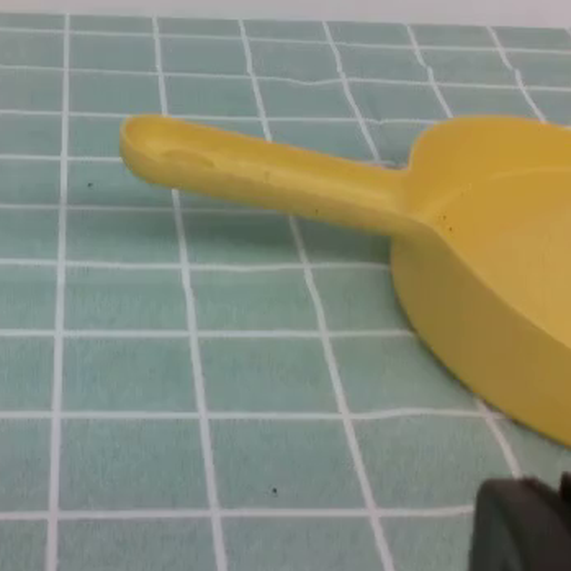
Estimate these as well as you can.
What's the overall length of the handle, in centimeters?
10.3

Which of these two is further from the camera: the handle, the dustpan?
dustpan

